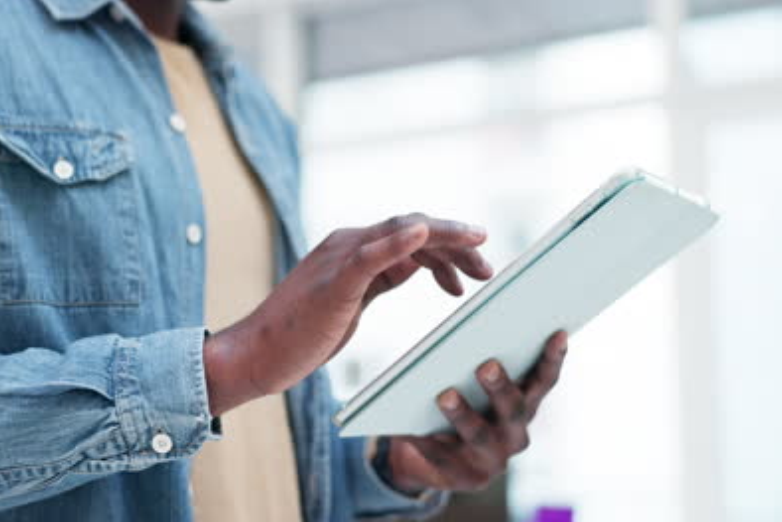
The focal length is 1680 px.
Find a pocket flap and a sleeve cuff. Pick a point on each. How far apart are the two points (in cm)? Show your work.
Pocket flap: pixel (60, 149), depth ≈ 120.8 cm
Sleeve cuff: pixel (163, 395), depth ≈ 105.6 cm
Difference across the image ≈ 18.7 cm
Depth difference = 120.8 - 105.6 = 15.2 cm
Distance = sqrt(difference across the image^2 + depth difference^2) = sqrt(18.7^2 + 15.2^2) = 24.1 cm
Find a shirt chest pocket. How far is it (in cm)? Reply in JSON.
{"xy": [62, 215], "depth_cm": 119.7}
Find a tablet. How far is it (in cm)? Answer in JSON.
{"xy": [532, 302], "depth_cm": 116.9}
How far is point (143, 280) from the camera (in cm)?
122.5
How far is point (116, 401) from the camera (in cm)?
105.6
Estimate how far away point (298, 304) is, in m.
1.044
